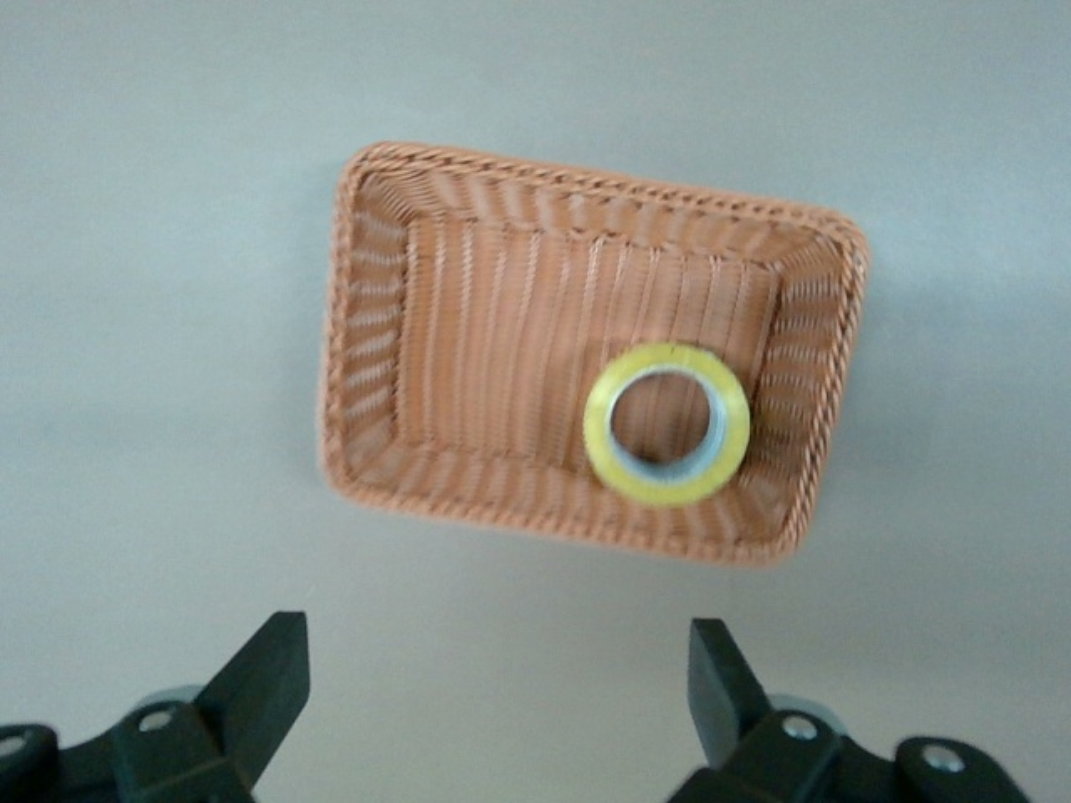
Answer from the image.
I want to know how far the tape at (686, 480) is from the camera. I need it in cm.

~45.2 centimetres

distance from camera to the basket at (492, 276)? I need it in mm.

~481 millimetres

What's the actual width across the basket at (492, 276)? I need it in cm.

~24.5 centimetres

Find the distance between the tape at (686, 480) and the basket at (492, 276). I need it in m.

~0.204 metres

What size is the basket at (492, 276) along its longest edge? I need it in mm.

~346 millimetres

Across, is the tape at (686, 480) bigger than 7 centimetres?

yes

